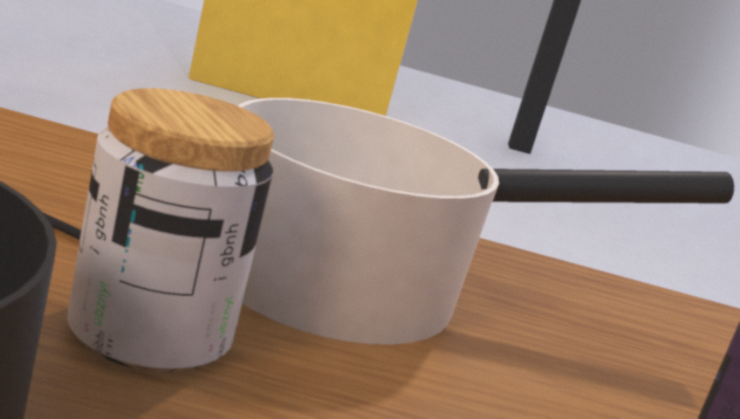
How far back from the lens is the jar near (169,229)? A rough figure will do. 44 centimetres or so.
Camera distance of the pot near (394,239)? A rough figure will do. 53 centimetres from the camera.
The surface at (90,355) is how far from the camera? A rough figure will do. The camera is 47 centimetres from the surface at (90,355).
